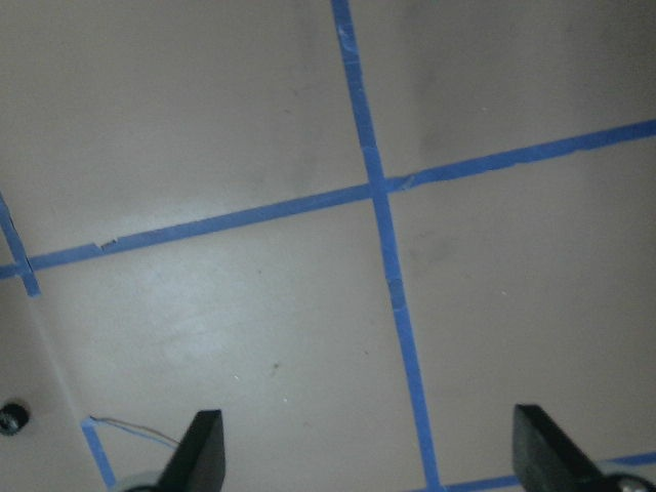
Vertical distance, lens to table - 301 mm.
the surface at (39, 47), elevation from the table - 0 mm.
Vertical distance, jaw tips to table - 163 mm.
